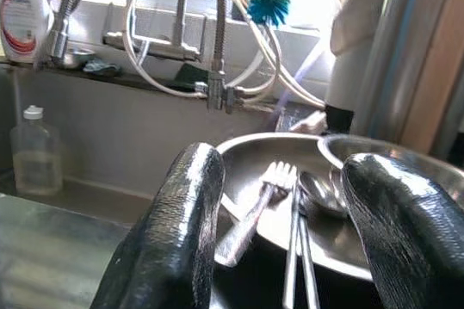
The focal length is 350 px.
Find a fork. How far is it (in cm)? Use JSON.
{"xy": [278, 179], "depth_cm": 27.7}
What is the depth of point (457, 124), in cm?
37.1
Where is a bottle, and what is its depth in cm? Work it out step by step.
Pixel: (35, 140)
Endpoints: (32, 105), (39, 194)
Apparent size = √((39 - 32)² + (194 - 105)²) = 89 px
Actual size ≈ 17.0 cm
Depth = focal length · actual size / apparent size = 350 · 17.0 / 89 = 66.9 cm
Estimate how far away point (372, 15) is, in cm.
44.1
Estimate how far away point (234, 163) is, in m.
0.26
